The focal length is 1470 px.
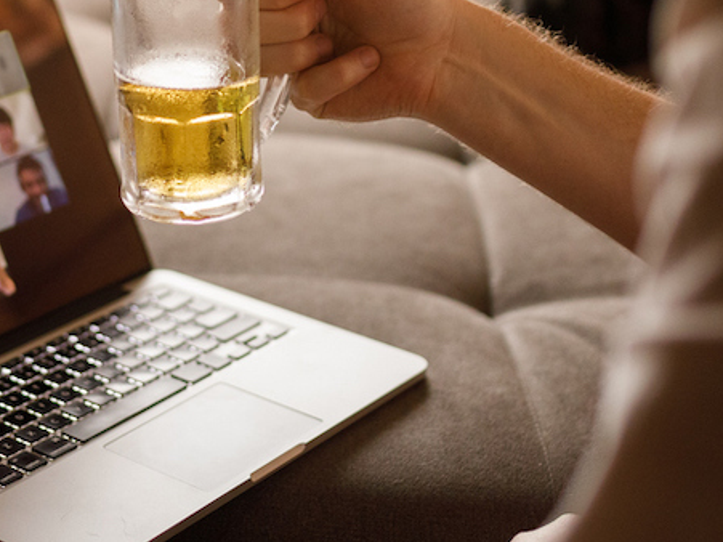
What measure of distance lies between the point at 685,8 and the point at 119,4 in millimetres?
496

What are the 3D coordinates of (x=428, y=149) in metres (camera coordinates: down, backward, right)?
(-0.15, -1.85, 0.08)

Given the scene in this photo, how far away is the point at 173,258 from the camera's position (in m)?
1.39

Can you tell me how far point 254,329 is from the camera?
119cm

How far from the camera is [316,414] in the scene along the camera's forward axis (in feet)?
3.60

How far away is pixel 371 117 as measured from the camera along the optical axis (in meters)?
1.15

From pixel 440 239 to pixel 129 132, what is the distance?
23.4 inches

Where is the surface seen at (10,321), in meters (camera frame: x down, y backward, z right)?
(0.04, -1.13, -0.27)

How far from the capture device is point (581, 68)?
1165mm

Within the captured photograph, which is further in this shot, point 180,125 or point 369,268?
point 369,268

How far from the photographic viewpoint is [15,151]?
118 cm

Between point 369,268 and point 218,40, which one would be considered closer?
point 218,40

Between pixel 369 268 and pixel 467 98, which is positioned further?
pixel 369 268

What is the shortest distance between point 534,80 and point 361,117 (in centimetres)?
13

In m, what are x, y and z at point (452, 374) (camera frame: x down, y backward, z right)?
(0.08, -1.22, 0.07)

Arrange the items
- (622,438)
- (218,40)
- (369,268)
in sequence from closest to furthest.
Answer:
(622,438), (218,40), (369,268)

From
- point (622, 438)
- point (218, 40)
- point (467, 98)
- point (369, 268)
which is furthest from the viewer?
point (369, 268)

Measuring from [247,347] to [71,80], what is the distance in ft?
0.93

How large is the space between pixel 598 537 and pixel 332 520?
523mm

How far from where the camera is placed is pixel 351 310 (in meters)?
1.30

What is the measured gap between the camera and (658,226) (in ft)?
1.76

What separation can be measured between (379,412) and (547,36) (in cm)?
36

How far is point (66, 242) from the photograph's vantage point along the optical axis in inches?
47.0
